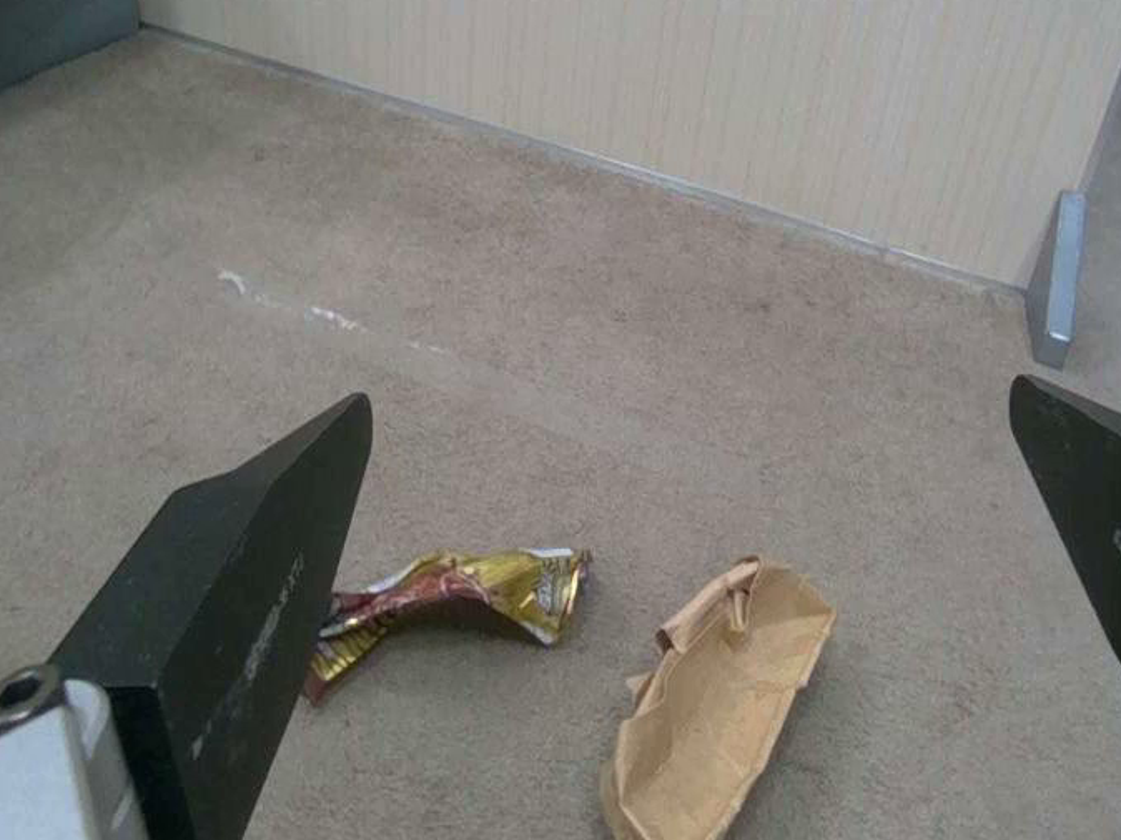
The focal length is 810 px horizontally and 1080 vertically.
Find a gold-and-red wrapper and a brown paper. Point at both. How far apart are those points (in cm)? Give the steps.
Gold-and-red wrapper: at (526, 586), depth ≈ 51.8 cm
Brown paper: at (699, 736), depth ≈ 47.3 cm
Difference across the image ≈ 12.2 cm
Depth difference = 51.8 − 47.3 = 4.5 cm
Straight-line distance = √(difference across the image² + depth difference²) = √(12.2² + 4.5²) = 13.0 cm
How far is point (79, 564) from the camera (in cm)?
52.1
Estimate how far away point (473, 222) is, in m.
0.932
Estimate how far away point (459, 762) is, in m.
0.472
